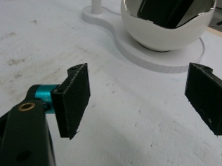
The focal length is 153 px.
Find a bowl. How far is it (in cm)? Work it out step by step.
Position in the image: (166, 32)
Edges: (124, 24), (208, 24)
Span in pixels = 208 − 124 = 84 px
Real span ≈ 11.3 cm
Depth = focal length × real span / span in pixels = 153 × 11.3 / 84 = 20.6 cm
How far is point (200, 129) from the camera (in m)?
0.18
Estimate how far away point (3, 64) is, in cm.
21.1
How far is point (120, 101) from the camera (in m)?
0.19
